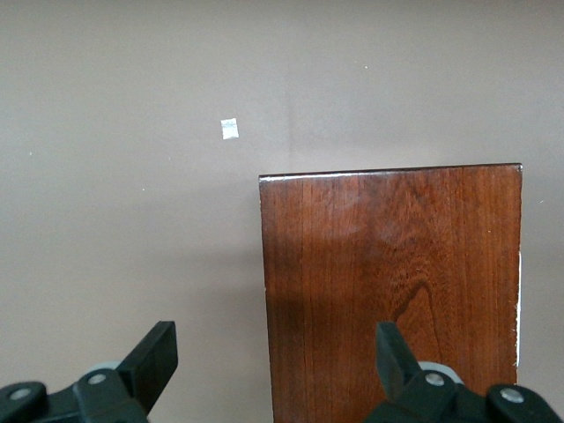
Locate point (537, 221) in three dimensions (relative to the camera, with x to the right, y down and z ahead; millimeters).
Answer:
(406, 10, 544)

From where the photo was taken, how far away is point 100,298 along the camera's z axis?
1.818ft

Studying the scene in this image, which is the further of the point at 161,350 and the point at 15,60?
the point at 15,60

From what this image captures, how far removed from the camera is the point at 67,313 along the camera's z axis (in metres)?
0.56

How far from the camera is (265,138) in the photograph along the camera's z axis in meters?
0.53

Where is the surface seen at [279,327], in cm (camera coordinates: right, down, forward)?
(-0.5, 11.3, 34.4)

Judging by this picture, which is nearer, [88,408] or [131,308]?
[88,408]

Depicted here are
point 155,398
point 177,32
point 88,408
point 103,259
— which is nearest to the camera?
point 88,408

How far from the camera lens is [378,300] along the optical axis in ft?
1.12

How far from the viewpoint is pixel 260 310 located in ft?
1.83

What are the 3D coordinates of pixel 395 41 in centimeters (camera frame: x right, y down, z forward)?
(16.7, -26.3, 51.3)

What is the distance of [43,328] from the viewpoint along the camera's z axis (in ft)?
1.83

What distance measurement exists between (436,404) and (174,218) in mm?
500

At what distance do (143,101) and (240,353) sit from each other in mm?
431

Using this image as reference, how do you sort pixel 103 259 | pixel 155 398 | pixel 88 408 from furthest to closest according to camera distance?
pixel 103 259 > pixel 155 398 > pixel 88 408

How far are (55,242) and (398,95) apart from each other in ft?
1.94

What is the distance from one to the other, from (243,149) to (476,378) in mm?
418

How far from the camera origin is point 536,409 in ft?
0.29

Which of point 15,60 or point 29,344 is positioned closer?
point 15,60

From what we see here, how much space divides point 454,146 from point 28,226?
68.5 cm

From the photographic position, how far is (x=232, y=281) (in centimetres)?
55.2

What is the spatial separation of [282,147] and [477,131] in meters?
0.30

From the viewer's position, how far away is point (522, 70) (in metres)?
0.52
